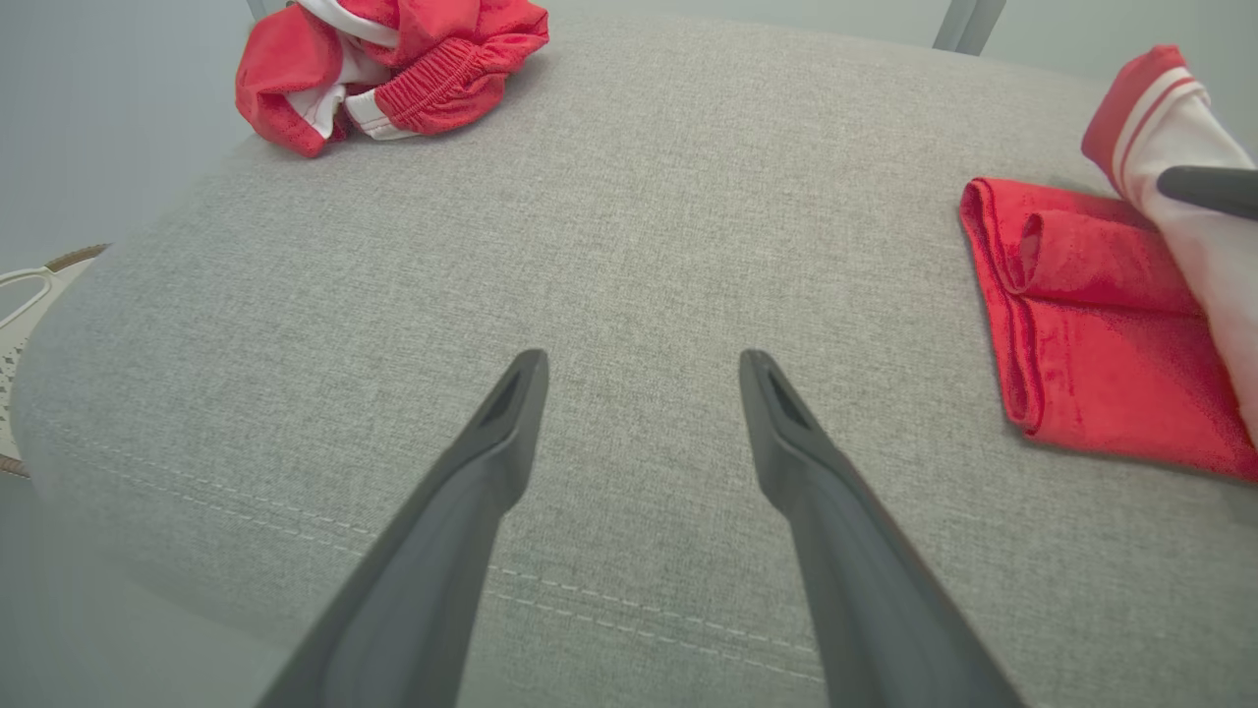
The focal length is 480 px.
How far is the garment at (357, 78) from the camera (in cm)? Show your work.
Physical span ≈ 13.2 cm
Opposite edges: (236, 78), (504, 78)
Span in pixels = 504 - 236 = 268 px
Distance from the camera = focal length * physical span / span in pixels = 480 * 13.2 / 268 = 23.6 cm
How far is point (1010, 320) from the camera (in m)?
0.17
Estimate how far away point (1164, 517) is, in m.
0.14
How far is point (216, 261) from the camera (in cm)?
19.3
